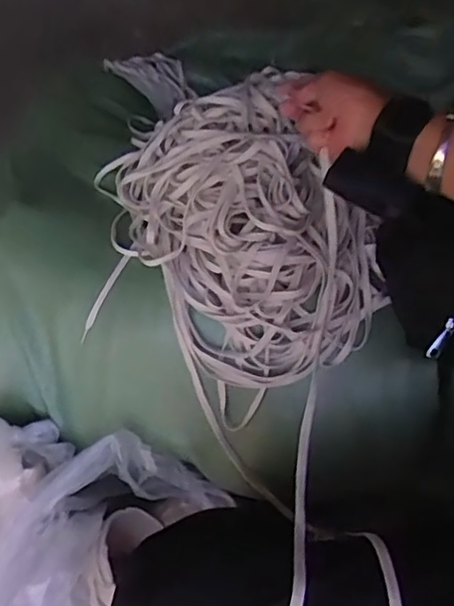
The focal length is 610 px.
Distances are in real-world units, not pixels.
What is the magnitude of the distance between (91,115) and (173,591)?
2.452 feet

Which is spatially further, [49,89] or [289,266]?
[49,89]

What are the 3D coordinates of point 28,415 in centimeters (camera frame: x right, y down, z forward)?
(-25.1, 14.2, 76.0)

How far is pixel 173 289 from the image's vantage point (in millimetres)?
647

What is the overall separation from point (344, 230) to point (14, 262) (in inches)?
15.30

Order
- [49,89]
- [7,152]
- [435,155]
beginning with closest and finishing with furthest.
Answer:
[435,155] < [7,152] < [49,89]

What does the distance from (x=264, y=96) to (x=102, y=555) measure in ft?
1.872

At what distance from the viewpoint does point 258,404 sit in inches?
25.82

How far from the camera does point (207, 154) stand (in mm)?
680

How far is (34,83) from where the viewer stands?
1.029 meters

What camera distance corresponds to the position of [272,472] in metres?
0.685

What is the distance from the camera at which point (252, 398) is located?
65.7cm

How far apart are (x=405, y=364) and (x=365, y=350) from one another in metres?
0.042

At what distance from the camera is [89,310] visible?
0.712m

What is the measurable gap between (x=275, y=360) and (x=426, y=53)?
0.646m

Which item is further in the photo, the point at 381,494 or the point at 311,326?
the point at 381,494

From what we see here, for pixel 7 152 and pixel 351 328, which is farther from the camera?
pixel 7 152

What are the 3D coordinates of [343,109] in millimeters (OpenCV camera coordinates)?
(101, -168, 528)

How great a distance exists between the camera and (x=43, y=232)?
72.6 centimetres

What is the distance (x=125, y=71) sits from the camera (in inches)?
45.65

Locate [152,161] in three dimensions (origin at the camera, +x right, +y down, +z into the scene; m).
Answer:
(-0.091, -0.172, 0.736)

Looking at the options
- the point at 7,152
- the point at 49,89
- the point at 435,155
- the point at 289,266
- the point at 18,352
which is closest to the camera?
the point at 435,155

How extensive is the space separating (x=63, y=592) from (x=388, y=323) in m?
0.430
